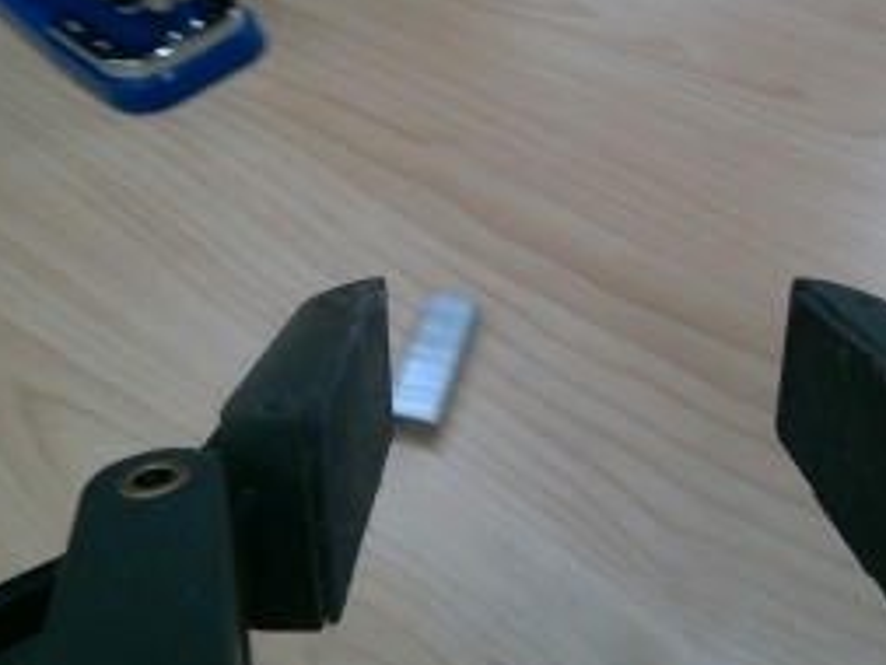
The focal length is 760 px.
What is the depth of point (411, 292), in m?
0.204
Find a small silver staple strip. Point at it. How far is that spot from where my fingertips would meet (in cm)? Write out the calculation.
Where the fingertips would meet: at (587, 341), depth ≈ 11.2 cm
Small silver staple strip: at (435, 358), depth ≈ 18.1 cm
Ahead = object depth - fingertip depth = 18.1 - 11.2 = 6.9 cm
Right of the fingertips ≈ -3.1 cm
Down from the fingertips ≈ 0.8 cm
Total distance = √(ahead² + right² + down²) = √(6.9² + (-3.1)² + 0.8²) = 7.6 cm
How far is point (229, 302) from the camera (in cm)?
20.1
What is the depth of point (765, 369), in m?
0.190
